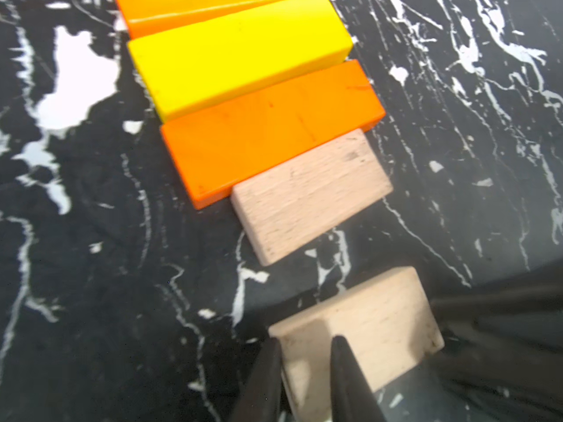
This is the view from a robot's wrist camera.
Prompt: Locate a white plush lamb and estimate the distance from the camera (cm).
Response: No white plush lamb in view, so I can't say.

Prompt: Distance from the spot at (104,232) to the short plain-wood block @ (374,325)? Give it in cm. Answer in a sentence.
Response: The actual distance between the short plain-wood block @ (374,325) and the spot at (104,232) is close to 9.5 cm.

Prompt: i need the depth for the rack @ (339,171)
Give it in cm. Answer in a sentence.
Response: I can't answer that: there isn't a rack in the photo.

